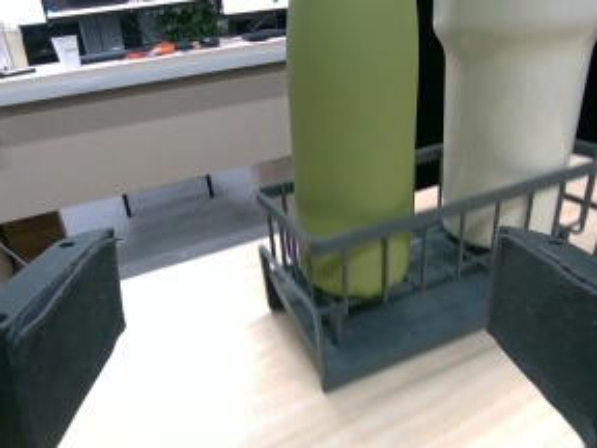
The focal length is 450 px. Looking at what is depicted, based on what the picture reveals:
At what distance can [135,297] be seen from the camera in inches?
15.10

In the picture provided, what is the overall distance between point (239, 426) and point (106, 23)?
1826 millimetres

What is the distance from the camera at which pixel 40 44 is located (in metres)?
3.496

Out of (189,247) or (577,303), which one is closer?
(577,303)

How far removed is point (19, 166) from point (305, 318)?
1.351m

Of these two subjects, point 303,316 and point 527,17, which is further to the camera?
point 303,316

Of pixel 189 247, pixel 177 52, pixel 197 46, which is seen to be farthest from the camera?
pixel 189 247

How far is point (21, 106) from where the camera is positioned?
125.0 cm

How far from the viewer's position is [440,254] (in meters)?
0.351

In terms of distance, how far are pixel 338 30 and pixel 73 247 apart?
0.171 metres

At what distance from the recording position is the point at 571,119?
11.19 inches

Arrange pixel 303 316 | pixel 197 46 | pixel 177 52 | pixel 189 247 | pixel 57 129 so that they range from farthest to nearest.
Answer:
1. pixel 189 247
2. pixel 197 46
3. pixel 177 52
4. pixel 57 129
5. pixel 303 316

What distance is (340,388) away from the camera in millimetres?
278

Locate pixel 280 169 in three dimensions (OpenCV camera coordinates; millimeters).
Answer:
(-78, -235, 1922)

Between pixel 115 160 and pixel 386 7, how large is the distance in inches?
54.65

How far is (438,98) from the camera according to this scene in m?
1.545

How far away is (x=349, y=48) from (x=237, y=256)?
0.863ft

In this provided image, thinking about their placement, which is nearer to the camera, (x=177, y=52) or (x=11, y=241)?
(x=177, y=52)

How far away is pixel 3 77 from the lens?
1.303 m

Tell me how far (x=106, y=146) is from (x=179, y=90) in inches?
11.67

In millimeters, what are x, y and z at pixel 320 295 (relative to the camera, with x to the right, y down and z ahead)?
(14, 48, 303)

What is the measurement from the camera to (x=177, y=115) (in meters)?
1.472

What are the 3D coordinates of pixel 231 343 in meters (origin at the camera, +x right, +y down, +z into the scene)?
(-0.049, 0.086, 0.322)
